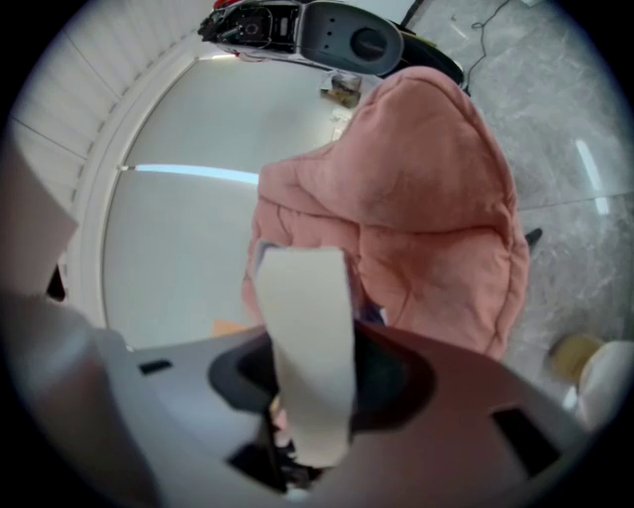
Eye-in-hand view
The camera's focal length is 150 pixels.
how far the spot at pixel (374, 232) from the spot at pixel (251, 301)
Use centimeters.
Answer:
58.1 cm
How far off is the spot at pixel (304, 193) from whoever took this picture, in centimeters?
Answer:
43.7 cm
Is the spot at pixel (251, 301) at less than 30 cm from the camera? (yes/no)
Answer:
no
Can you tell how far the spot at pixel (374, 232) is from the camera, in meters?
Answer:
0.334 m
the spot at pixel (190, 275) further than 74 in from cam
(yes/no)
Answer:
no
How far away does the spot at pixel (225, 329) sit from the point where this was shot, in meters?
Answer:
0.670 m
